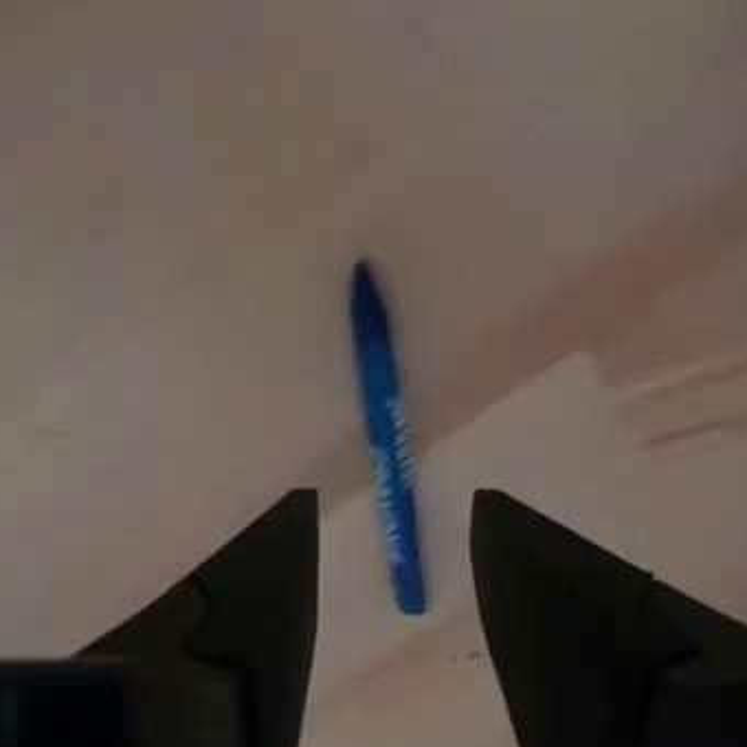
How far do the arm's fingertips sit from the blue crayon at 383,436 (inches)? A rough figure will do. 2 in
